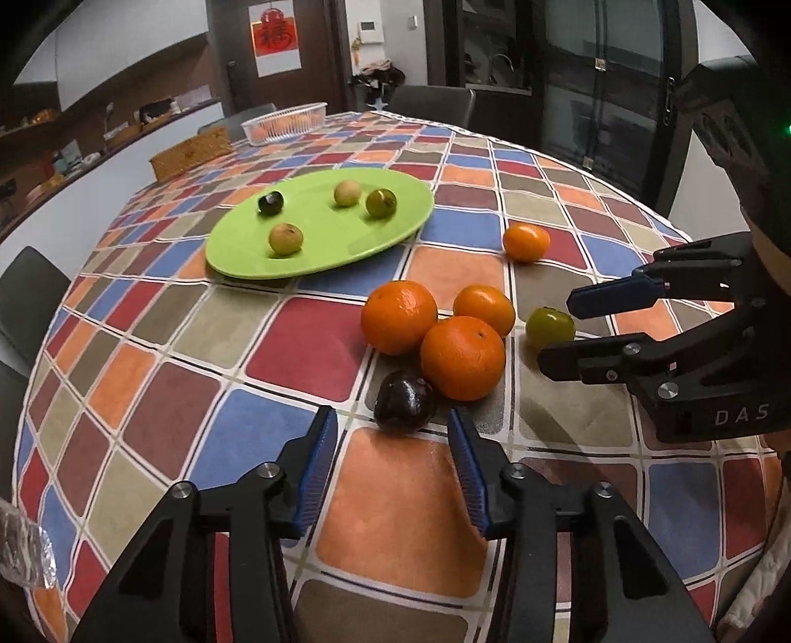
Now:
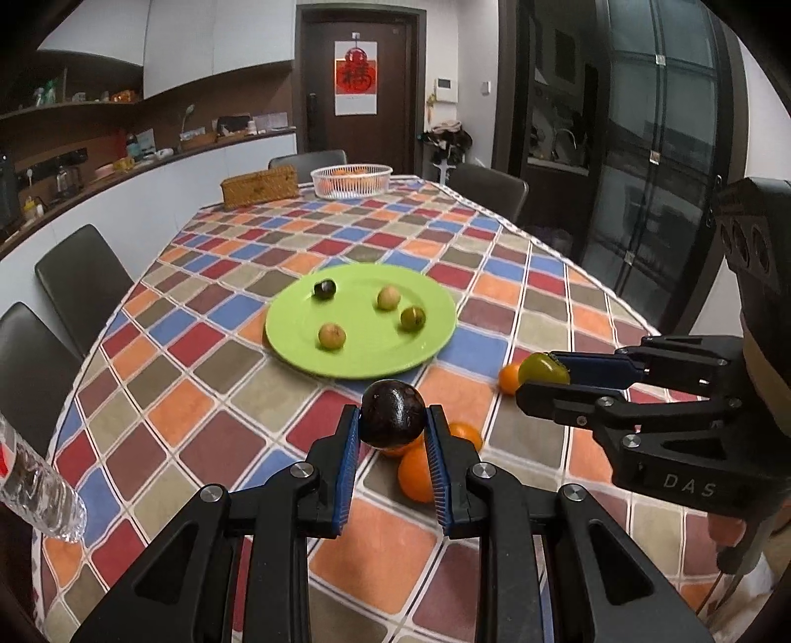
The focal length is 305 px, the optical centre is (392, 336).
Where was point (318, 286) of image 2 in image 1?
[262, 200]
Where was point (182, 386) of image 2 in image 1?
[121, 353]
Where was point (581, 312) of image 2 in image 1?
[564, 189]
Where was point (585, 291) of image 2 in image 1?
[561, 173]
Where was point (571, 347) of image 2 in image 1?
[568, 218]
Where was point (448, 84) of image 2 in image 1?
[372, 26]
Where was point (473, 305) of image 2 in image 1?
[446, 190]
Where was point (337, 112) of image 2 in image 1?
[260, 73]
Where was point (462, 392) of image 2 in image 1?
[464, 266]
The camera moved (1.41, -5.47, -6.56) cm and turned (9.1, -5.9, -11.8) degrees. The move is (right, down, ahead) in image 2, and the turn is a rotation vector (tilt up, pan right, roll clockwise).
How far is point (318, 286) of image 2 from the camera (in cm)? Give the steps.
Same point in image 1: (262, 200)
Lens distortion: too large to triangulate
Depth by eye: about 37.4 cm
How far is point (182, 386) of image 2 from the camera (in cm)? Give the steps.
Same point in image 1: (121, 353)
Lens distortion: too large to triangulate
Depth by eye: about 27.0 cm
